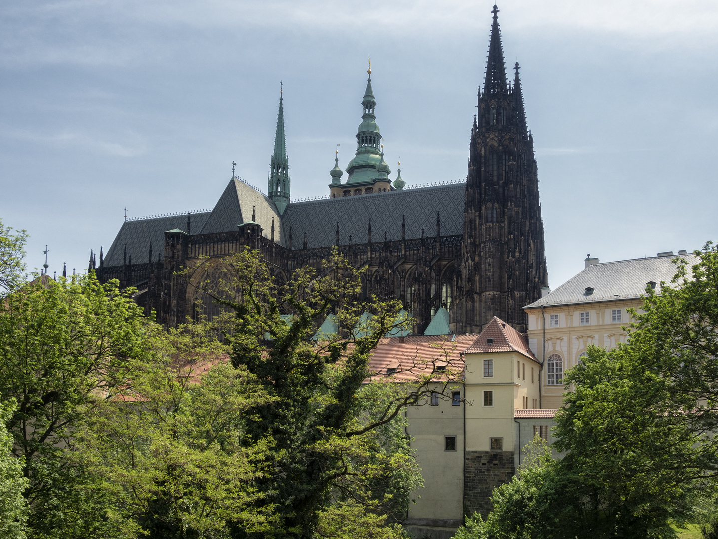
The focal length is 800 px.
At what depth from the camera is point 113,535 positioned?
25518 millimetres

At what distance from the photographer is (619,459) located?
1023 inches

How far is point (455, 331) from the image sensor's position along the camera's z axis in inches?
2546

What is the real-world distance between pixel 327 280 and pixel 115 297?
1159cm

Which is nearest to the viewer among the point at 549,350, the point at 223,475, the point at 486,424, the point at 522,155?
the point at 223,475

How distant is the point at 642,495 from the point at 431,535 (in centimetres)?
1555

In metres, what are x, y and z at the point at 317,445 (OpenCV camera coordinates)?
(-1.29, 5.51, 25.19)

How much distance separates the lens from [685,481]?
1008 inches

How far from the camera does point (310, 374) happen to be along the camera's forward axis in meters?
27.6

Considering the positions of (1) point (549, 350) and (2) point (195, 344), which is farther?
(1) point (549, 350)

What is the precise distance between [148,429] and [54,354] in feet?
16.7

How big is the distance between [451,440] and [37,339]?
2363cm

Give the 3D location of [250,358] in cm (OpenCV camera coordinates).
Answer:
(-369, 301, 2726)

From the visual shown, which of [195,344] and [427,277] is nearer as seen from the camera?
[195,344]

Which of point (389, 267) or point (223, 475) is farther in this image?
point (389, 267)

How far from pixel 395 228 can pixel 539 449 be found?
1621 inches

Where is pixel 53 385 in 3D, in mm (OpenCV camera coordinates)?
(-10839, 4109, 28696)

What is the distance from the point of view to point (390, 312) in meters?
27.0

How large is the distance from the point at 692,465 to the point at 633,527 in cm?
856

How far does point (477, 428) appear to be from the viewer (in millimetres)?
44086

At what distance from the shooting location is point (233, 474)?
2319cm

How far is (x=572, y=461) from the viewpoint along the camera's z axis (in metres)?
35.3

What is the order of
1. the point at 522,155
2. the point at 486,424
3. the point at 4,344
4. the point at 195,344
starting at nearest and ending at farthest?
1. the point at 4,344
2. the point at 195,344
3. the point at 486,424
4. the point at 522,155
